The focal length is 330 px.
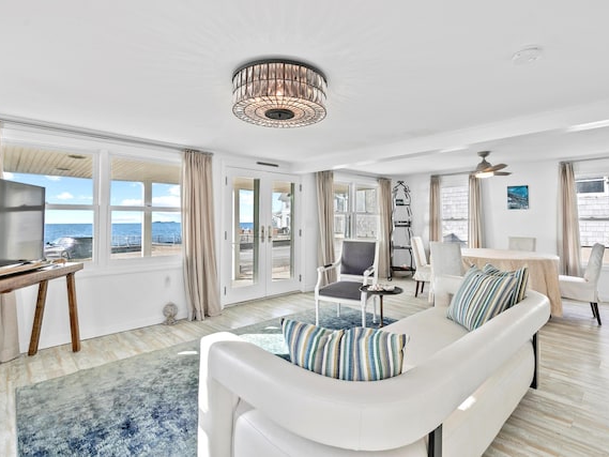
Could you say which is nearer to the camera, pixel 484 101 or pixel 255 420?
pixel 255 420

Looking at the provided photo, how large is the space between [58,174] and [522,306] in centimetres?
434

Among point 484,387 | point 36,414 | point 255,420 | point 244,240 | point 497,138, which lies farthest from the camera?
point 244,240

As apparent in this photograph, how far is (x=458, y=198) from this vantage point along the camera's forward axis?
698cm

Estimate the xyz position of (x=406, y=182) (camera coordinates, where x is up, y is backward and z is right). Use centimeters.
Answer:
(107, -770, 235)

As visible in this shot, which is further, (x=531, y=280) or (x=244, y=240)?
(x=244, y=240)

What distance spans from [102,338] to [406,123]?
156 inches

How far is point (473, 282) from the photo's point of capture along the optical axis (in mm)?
2542

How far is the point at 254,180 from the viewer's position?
16.9 feet

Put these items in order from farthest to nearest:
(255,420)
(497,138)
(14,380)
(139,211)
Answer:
(139,211) → (497,138) → (14,380) → (255,420)

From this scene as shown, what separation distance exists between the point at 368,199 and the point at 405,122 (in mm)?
4008

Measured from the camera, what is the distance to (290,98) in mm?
2059

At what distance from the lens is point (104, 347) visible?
3303 millimetres

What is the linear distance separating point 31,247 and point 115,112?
1.45 m

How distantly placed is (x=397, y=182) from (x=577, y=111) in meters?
4.87

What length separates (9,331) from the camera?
9.82ft

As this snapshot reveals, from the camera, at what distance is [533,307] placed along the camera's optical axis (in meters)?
2.06

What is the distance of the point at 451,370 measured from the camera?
114cm

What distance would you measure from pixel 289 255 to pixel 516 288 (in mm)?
3842

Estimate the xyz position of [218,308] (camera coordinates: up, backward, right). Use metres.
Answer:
(-1.10, -4.49, -1.17)

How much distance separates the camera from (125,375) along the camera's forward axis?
2.67m

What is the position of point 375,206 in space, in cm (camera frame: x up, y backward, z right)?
(50, -738, 157)

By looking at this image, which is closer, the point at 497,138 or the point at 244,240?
the point at 497,138
